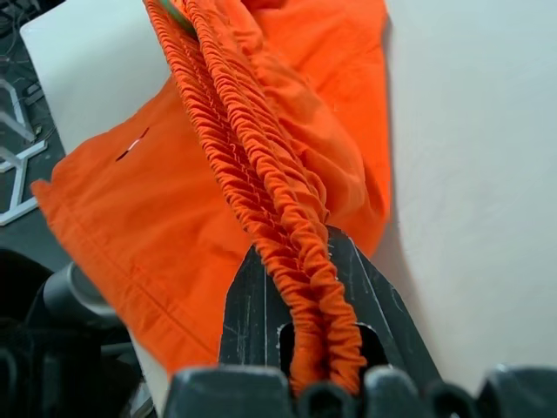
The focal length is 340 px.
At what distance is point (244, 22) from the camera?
214 millimetres

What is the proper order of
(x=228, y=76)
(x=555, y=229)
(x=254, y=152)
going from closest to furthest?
(x=254, y=152) < (x=228, y=76) < (x=555, y=229)

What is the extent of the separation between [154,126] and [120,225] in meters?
0.08

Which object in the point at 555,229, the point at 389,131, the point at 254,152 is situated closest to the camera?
the point at 254,152

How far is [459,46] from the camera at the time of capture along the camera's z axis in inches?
8.53

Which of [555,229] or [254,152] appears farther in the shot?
[555,229]

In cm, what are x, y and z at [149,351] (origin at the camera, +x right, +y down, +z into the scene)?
(-6.0, 6.9, 16.4)

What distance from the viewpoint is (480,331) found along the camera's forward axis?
0.456 ft

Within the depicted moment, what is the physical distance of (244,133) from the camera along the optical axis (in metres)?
0.08

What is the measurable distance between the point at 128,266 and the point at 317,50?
0.18 meters

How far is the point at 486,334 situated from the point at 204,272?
128mm

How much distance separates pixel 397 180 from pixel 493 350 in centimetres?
9.0

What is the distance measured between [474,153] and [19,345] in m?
0.38

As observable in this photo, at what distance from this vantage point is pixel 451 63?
0.21 m

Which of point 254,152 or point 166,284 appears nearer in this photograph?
point 254,152

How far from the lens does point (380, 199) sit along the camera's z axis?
0.18m

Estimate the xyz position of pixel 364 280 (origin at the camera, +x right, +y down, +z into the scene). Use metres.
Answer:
(0.018, 0.014, 0.067)

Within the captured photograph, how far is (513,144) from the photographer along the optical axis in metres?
0.17

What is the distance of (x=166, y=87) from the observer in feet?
0.89

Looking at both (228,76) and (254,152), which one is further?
(228,76)

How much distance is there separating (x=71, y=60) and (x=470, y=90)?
45.5 cm

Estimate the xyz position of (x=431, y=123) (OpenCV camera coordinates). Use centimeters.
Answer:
(9.1, -5.0, 19.8)

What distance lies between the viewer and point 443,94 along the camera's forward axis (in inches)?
8.03
